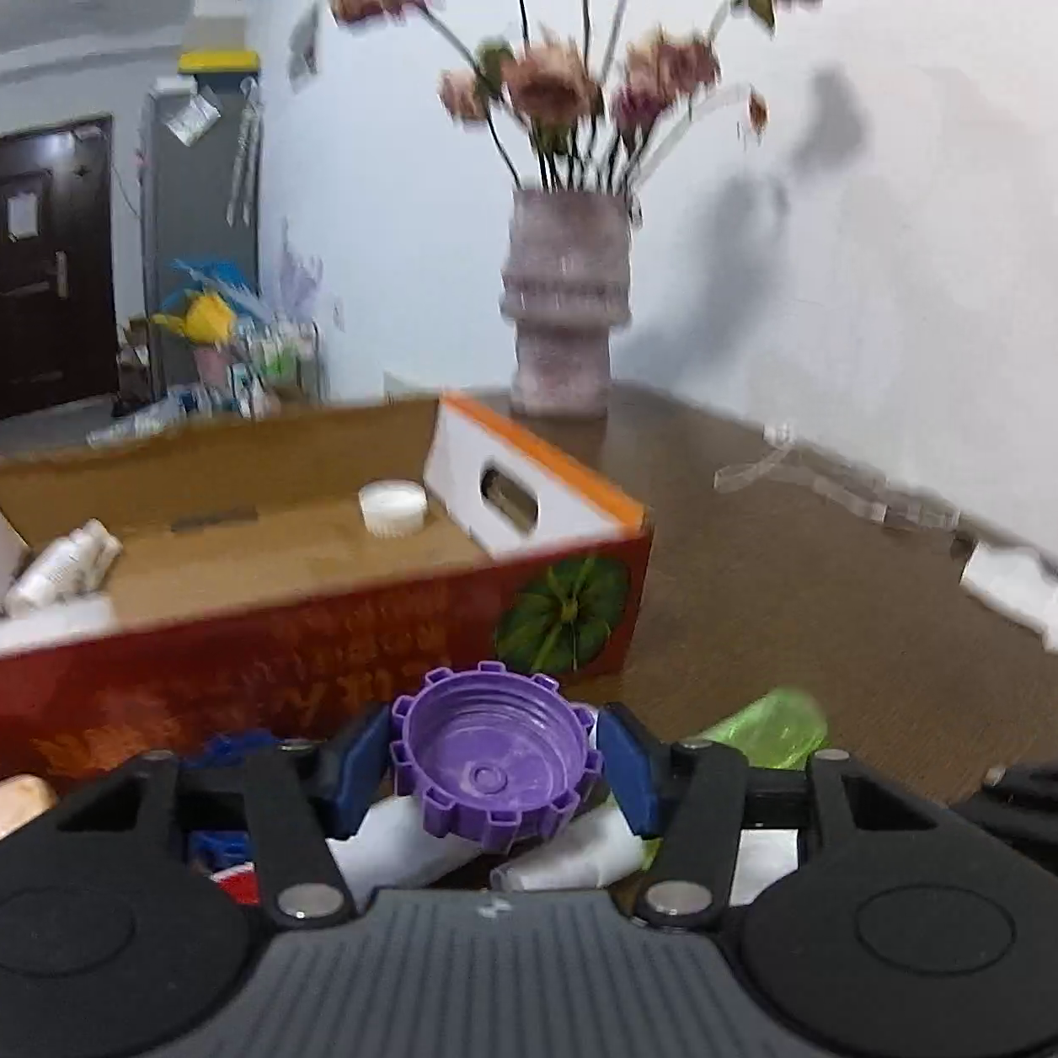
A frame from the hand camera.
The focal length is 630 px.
Operator: If you index the photo as a matrix with rows counted from the top, does the purple notched cap at column 495, row 754 sit in a later row than the small white bottle at column 62, row 567?
Robot: yes
Operator: Moving straight from the camera at a steady speed, which of the purple notched cap at column 495, row 754 or the white cap at column 392, row 507 would be reached sooner?
Robot: the purple notched cap
Operator: If a waterline drawn on the image rose steadily from its bottom edge, which of the small white bottle at column 62, row 567 or the purple notched cap at column 495, row 754 would it reach first?
Robot: the purple notched cap
